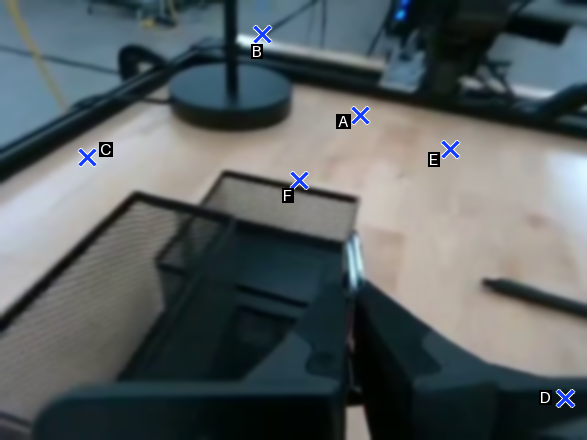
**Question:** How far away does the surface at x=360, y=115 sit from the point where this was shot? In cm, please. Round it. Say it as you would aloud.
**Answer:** Fifty centimetres

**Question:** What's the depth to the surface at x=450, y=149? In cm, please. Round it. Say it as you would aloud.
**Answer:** Forty-five centimetres

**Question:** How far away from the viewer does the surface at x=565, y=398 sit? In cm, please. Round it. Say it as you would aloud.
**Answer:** Three centimetres

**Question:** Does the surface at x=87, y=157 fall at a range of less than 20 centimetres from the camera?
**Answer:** No

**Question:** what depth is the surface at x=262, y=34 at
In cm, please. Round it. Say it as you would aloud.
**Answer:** Three hundred forty-three centimetres

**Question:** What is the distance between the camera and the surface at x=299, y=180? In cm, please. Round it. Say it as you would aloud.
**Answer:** Thirty-eight centimetres

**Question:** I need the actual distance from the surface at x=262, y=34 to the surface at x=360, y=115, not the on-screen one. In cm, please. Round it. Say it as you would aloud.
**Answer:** Three hundred twenty-nine centimetres

